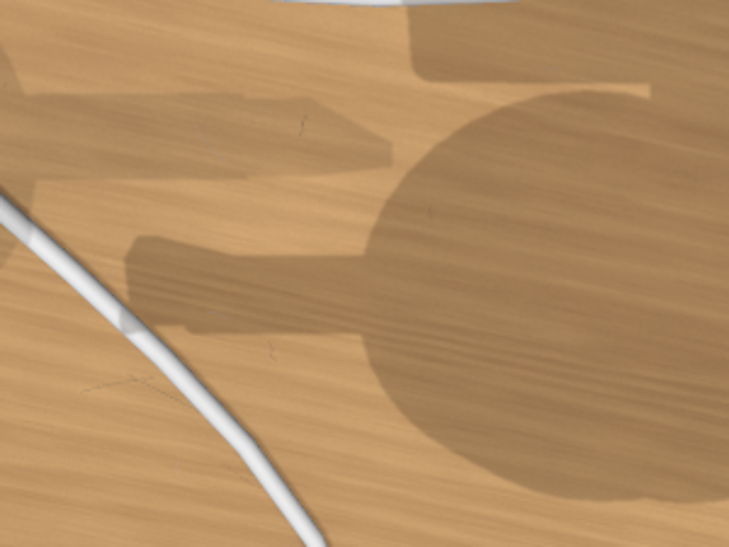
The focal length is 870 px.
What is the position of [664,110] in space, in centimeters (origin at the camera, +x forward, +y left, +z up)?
(15.3, -5.2, 2.8)

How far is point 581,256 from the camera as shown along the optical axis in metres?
0.164

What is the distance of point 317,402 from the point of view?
17.8 cm

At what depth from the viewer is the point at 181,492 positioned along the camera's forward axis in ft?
0.615

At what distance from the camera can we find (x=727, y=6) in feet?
0.478

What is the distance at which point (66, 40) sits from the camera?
14.7cm

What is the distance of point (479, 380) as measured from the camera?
0.576 ft

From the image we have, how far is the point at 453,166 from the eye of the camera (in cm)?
15.7

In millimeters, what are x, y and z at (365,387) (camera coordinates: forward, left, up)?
(176, 0, -23)

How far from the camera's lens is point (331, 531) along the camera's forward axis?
0.191m

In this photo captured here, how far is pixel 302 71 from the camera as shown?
0.150m
